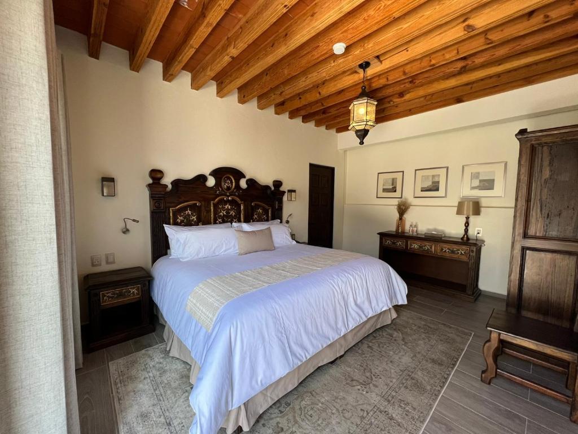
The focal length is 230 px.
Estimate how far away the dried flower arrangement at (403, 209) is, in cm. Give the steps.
Opposite edges: (410, 202), (398, 219)
True size ≈ 38.9 cm
Size in pixels = √((410 − 398)² + (219 − 202)²) = 21 px
Distance from the camera = focal length × true size ÷ size in pixels = 230 × 38.9 ÷ 21 = 426.0 cm
